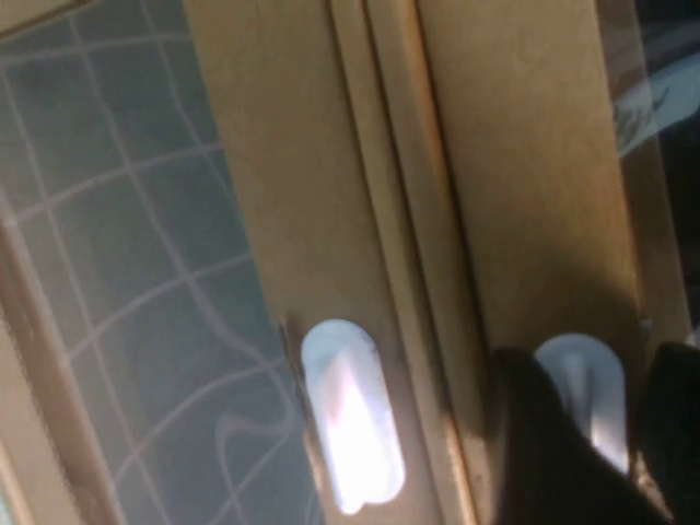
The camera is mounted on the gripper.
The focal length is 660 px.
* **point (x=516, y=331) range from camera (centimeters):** 11.6
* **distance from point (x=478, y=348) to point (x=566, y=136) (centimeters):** 4.0
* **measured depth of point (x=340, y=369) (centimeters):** 12.4
